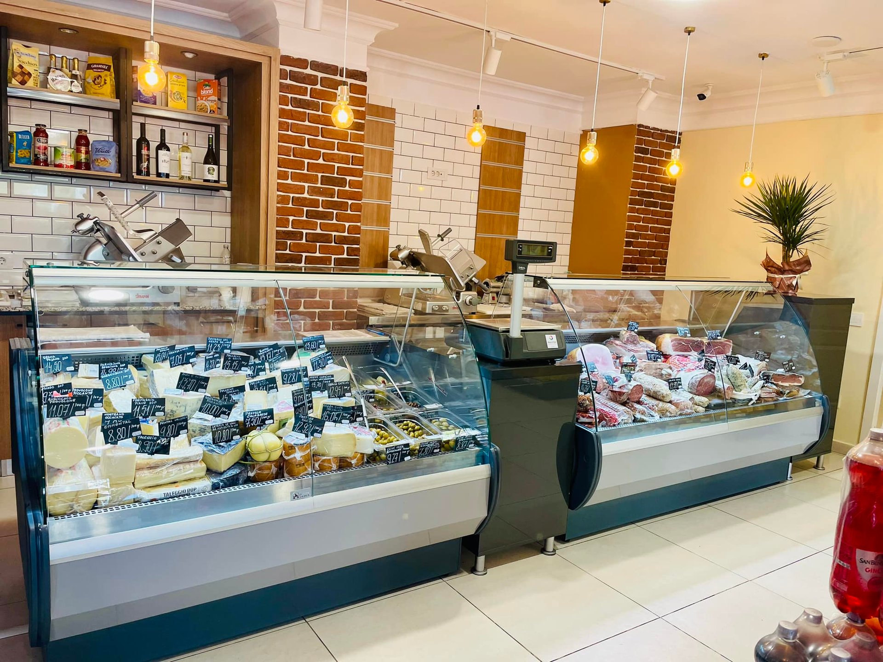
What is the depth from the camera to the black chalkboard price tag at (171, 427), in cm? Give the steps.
Edges: (158, 431), (188, 424)
Actual size across the line of sight ≈ 10.0 cm
Size in pixels = sqrt((188 - 158)^2 + (431 - 424)^2) = 31 px
Focal length ≈ 650 px
Distance from the camera = focal length * actual size / size in pixels = 650 * 10.0 / 31 = 209.7 cm
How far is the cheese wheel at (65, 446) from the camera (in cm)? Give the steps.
Edges: (66, 419), (66, 469)
Actual size across the line of sight ≈ 14.2 cm
Size in pixels = 469 - 419 = 50 px
Distance from the camera = focal length * actual size / size in pixels = 650 * 14.2 / 50 = 184.6 cm
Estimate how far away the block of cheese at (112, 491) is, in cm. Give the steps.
Edges: (98, 466), (98, 507)
Actual size across the line of sight ≈ 12.1 cm
Size in pixels = 507 - 466 = 41 px
Distance from the camera = focal length * actual size / size in pixels = 650 * 12.1 / 41 = 191.8 cm
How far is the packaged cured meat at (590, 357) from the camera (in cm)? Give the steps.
Edges: (567, 356), (615, 368)
Actual size across the line of sight ≈ 25.8 cm
Size in pixels = sqrt((615 - 567)^2 + (368 - 356)^2) = 49 px
Distance from the camera = focal length * actual size / size in pixels = 650 * 25.8 / 49 = 342.2 cm
